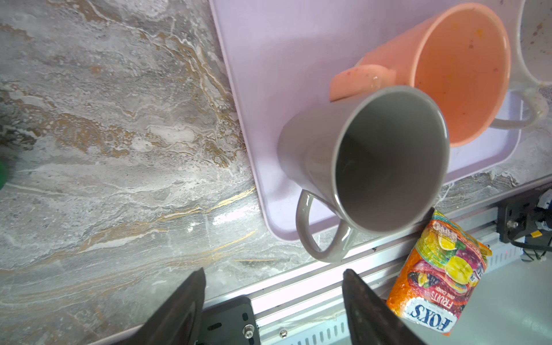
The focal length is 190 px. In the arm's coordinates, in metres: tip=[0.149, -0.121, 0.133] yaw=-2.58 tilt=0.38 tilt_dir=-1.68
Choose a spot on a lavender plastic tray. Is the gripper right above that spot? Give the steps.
Lavender plastic tray: at (290, 42)
Spot straight below the gripper: (247, 198)
Error right in the image: about 0.047 m
Error up in the image: about 0.149 m
Image right, in the arm's axes = (cos(yaw), sin(yaw)) = (cos(-2.58), sin(-2.58)) = (-0.846, -0.533)
Image up, in the arm's axes = (-sin(yaw), cos(yaw)) = (0.533, -0.846)
Move = error right * image right + error up * image up = 0.047 * (-0.846, -0.533) + 0.149 * (0.533, -0.846) = (0.040, -0.151) m
Goal = tip + move = (0.149, -0.121) + (0.040, -0.151) = (0.189, -0.272) m
Length of the move = sqrt(0.040^2 + (-0.151)^2) = 0.156 m
Lined up (within 0.02 m)? 0.156 >= 0.02, so no
